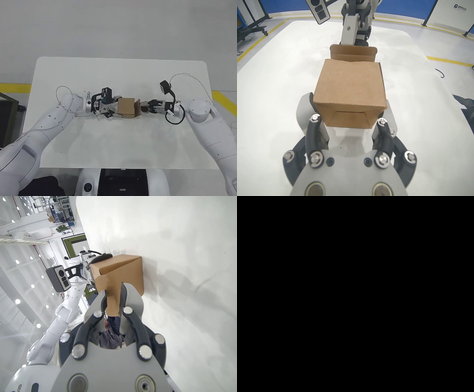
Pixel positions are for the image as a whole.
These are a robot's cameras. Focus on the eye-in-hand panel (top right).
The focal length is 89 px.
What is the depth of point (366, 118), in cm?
11.7
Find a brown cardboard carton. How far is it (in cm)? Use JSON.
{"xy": [349, 83], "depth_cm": 10.6}
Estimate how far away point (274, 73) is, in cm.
22.0
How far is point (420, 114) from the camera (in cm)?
18.4
